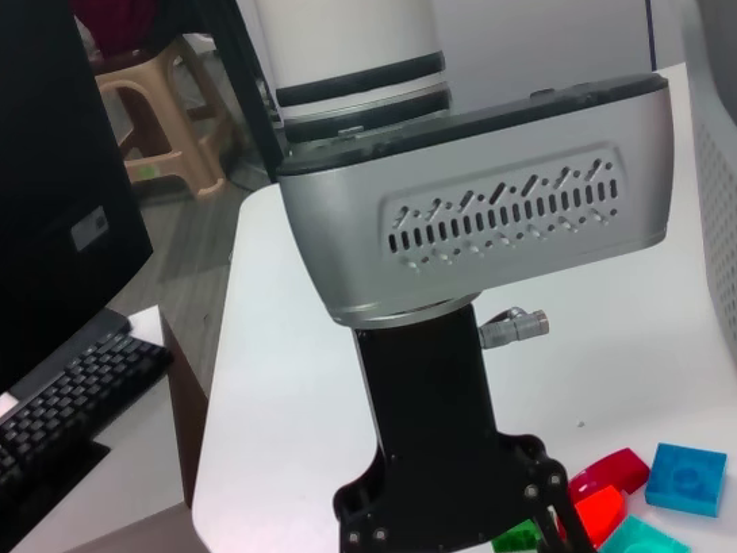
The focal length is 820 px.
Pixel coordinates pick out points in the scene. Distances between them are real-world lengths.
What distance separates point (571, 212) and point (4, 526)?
0.767 meters

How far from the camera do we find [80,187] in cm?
86.1

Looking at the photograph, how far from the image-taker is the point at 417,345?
0.239 m

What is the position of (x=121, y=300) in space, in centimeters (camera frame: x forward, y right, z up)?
(217.8, -65.2, -6.4)

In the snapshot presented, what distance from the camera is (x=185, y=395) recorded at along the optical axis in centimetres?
97.3

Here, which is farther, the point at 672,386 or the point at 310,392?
the point at 310,392

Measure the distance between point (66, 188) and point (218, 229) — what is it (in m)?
1.504

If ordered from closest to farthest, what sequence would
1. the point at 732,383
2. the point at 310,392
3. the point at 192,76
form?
1. the point at 732,383
2. the point at 310,392
3. the point at 192,76

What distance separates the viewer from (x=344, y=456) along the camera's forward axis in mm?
474

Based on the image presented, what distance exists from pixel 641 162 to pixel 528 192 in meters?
0.029

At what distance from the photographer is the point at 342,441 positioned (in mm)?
484

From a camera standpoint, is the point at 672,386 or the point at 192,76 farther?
the point at 192,76

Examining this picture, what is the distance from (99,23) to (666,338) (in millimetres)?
2167

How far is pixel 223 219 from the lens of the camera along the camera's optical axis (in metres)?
2.380

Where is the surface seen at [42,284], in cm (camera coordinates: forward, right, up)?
(84.3, -33.1, -0.8)

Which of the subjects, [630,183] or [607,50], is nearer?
[630,183]

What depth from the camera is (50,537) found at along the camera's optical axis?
0.787 metres

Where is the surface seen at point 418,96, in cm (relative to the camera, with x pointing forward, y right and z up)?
(21.6, 1.3, 4.7)

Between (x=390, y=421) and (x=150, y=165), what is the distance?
2.394 m

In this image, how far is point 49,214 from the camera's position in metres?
0.830

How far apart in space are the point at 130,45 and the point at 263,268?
1.909 m

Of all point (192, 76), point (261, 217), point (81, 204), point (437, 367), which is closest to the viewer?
point (437, 367)

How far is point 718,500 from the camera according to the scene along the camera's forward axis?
0.373 m
